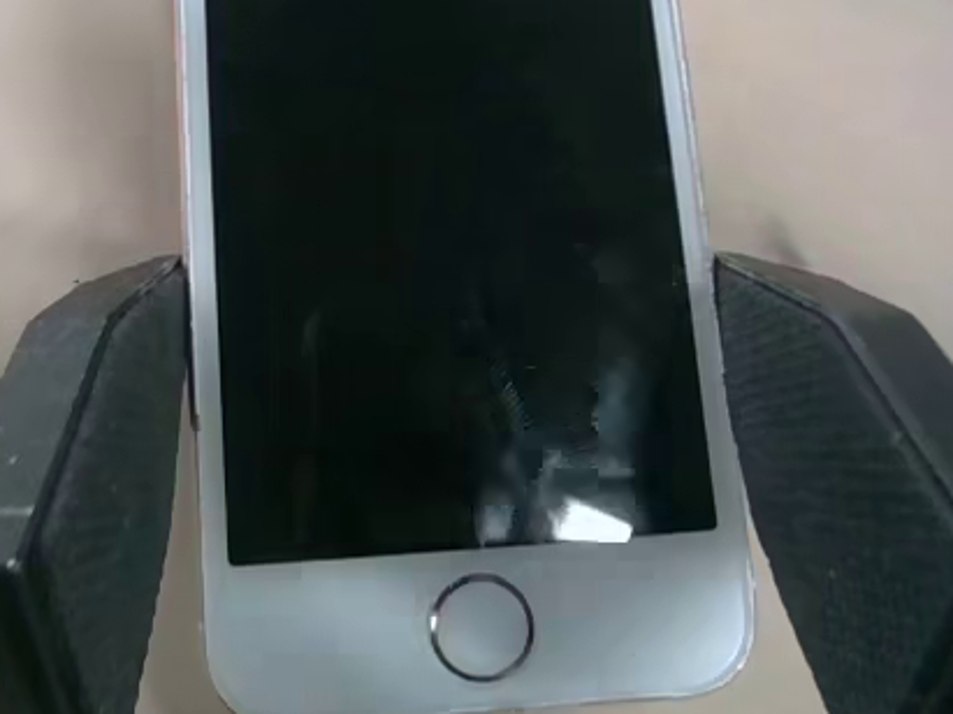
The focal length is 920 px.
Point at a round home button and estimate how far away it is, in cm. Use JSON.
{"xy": [481, 622], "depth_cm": 9.3}
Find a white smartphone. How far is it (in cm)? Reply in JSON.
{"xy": [471, 487], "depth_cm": 9.5}
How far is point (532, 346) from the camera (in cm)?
9.7
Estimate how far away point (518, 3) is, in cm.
10.6
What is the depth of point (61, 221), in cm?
11.2
